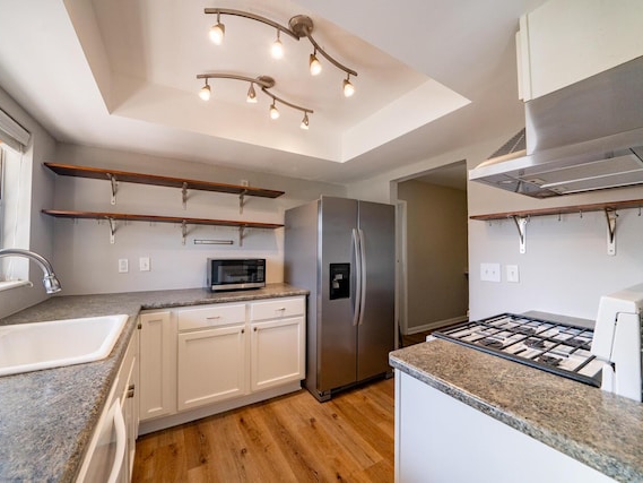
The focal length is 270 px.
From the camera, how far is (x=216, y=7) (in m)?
1.20

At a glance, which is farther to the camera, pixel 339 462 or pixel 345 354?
pixel 345 354

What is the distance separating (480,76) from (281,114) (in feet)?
4.47

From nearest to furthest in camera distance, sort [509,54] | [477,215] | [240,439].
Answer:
1. [509,54]
2. [240,439]
3. [477,215]

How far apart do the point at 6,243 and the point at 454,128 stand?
9.53 feet

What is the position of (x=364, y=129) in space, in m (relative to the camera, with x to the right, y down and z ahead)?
(0.35, -0.95, 2.30)

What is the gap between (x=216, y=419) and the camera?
1961 millimetres

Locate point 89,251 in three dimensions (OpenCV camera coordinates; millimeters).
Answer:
(-1837, 82, 2028)

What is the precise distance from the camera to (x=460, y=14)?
3.30 ft

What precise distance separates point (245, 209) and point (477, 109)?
2070 mm

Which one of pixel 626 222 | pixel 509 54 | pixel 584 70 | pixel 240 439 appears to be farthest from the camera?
pixel 240 439

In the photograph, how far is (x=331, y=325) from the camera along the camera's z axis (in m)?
2.28

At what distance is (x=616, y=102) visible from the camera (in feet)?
2.81

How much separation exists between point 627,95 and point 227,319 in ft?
7.35

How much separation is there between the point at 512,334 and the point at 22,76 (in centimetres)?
260

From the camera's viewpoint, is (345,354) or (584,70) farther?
(345,354)

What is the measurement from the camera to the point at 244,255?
2.69 meters

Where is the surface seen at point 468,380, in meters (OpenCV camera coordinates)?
(0.41, 0.40, 0.79)

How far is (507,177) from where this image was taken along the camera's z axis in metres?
1.13

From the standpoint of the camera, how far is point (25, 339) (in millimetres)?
1193

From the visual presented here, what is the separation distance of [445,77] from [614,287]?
1.41 metres

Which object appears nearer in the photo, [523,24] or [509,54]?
[523,24]

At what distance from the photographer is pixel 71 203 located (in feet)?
6.55
